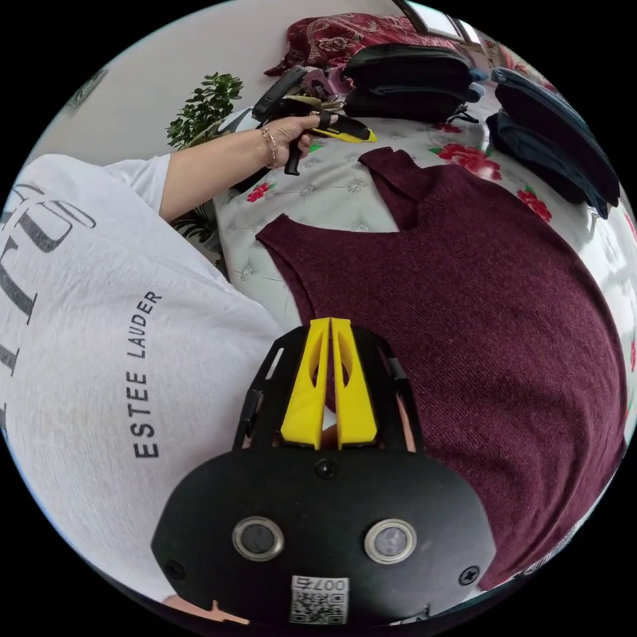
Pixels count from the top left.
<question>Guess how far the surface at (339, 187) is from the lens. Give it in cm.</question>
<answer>32.8 cm</answer>
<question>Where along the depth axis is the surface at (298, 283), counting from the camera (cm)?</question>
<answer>30.4 cm</answer>
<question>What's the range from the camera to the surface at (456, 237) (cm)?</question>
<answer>20.3 cm</answer>
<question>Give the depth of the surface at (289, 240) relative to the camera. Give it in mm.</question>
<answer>333 mm</answer>
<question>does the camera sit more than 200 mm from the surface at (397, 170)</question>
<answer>yes</answer>
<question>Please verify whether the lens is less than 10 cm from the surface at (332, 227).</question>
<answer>no</answer>
